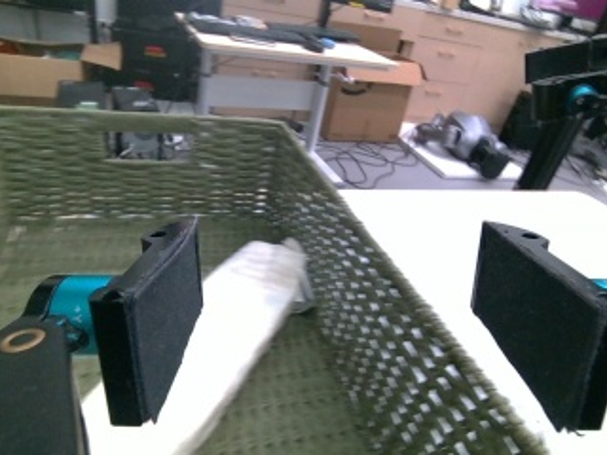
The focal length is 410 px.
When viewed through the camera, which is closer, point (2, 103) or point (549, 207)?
point (549, 207)

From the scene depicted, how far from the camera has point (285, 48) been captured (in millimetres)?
1510

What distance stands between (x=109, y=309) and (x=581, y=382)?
8.0 centimetres

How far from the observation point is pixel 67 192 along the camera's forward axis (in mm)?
391

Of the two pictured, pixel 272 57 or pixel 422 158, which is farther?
pixel 422 158

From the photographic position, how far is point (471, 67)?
2.968 metres

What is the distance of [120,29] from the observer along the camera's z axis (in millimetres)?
2399

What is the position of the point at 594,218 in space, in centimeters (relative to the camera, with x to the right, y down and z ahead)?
(48.1, -1.4, 68.2)

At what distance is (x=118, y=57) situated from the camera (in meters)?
2.347

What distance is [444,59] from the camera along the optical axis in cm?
287.5

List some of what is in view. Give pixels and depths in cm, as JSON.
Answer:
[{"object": "cloth", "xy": [247, 304], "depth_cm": 31.8}]

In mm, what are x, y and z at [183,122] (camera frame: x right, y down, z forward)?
(-115, -100, 389)

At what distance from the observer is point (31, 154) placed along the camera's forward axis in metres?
0.361

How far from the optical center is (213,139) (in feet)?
1.347

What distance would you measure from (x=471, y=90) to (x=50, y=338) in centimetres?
343.3

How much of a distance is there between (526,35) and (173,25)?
96.08 inches

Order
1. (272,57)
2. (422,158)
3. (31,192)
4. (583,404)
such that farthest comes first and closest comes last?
(422,158) > (272,57) > (31,192) > (583,404)

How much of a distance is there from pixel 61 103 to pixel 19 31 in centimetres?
162.7
